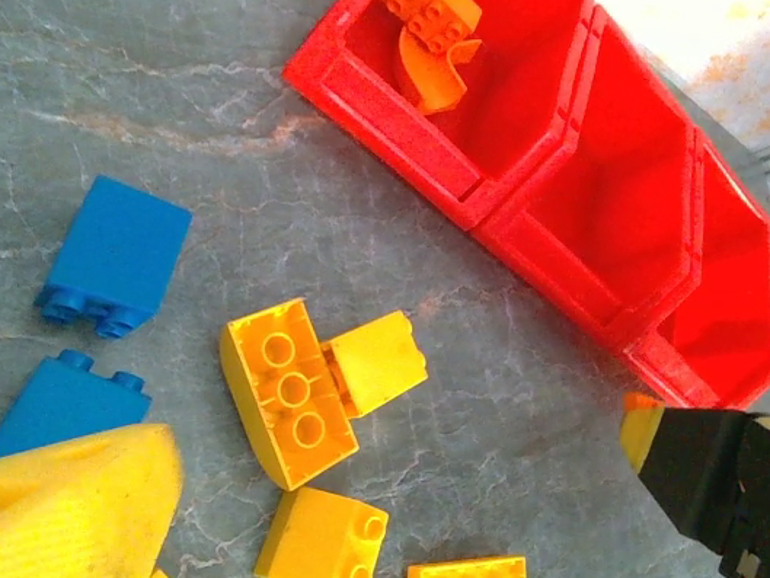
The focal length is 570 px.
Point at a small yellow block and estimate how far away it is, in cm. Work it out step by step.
Pixel: (325, 539)
Edge pixels: (270, 528), (375, 557)
Apparent size = √((375 − 270)² + (557 − 528)²) = 109 px
Physical size ≈ 4.0 cm
Distance from the camera = focal length × physical size ÷ apparent size = 570 × 4.0 ÷ 109 = 20.9 cm
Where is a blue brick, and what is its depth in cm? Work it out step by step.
Pixel: (114, 265)
Edge pixels: (91, 317), (145, 193)
Apparent size = √((145 − 91)² + (317 − 193)²) = 135 px
Physical size ≈ 4.4 cm
Distance from the camera = focal length × physical size ÷ apparent size = 570 × 4.4 ÷ 135 = 18.6 cm
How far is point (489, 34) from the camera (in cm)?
39.4
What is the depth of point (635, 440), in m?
0.287
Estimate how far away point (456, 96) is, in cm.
33.3
